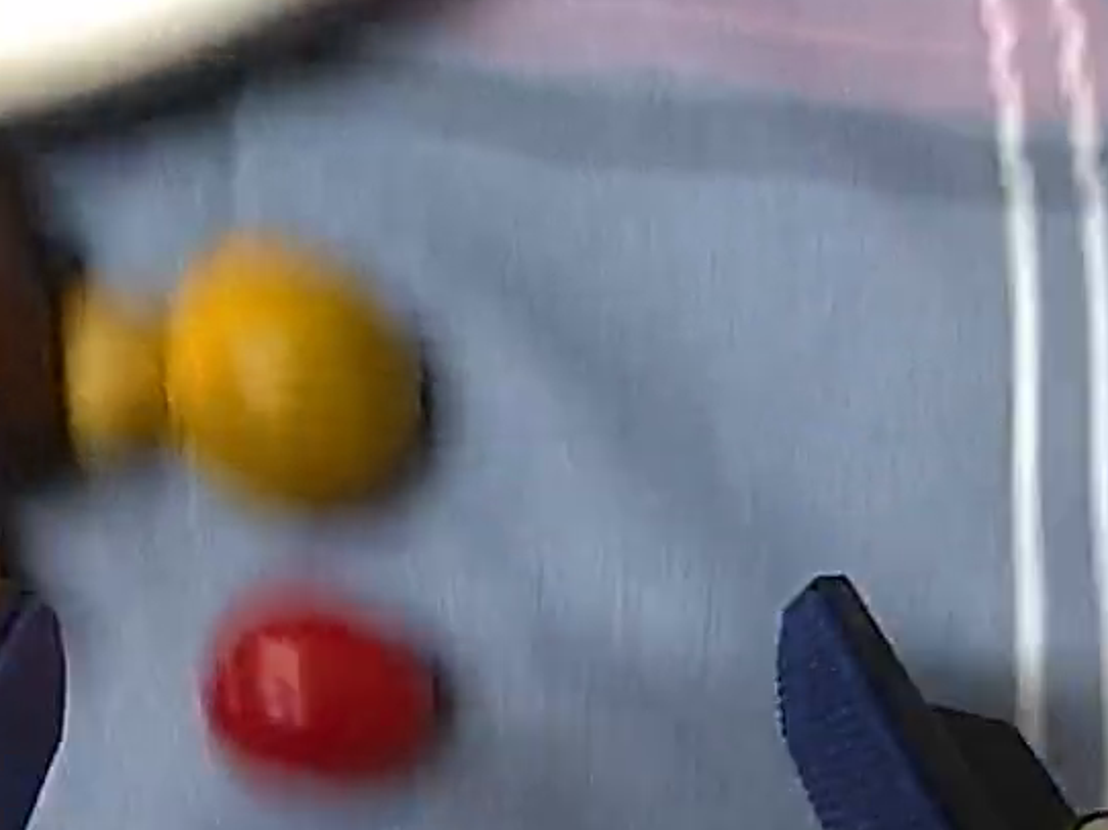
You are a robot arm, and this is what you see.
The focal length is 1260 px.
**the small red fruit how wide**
1.3 in

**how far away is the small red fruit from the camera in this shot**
6.4 in

